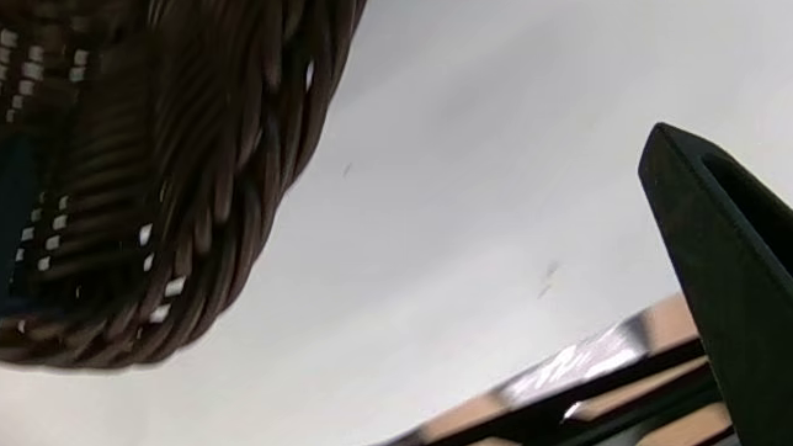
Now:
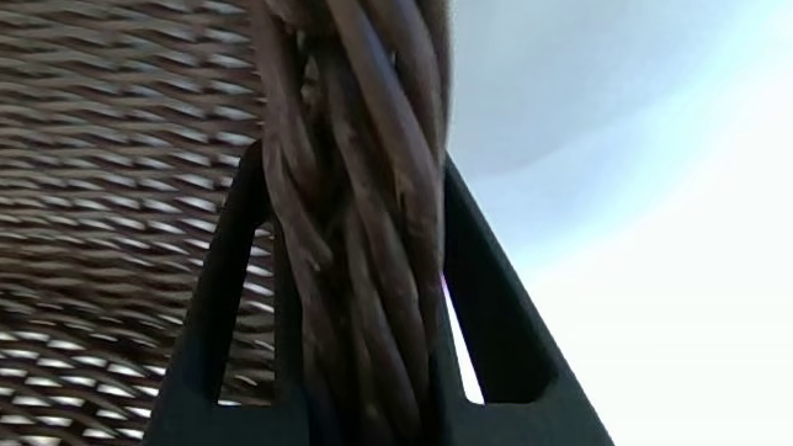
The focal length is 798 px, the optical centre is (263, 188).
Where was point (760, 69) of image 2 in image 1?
out of view
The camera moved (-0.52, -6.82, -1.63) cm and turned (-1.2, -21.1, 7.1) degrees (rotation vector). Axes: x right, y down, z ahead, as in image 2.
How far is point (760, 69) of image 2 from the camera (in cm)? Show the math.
In image 1: out of view, so can't triangulate
Depth ≈ 20.7 cm
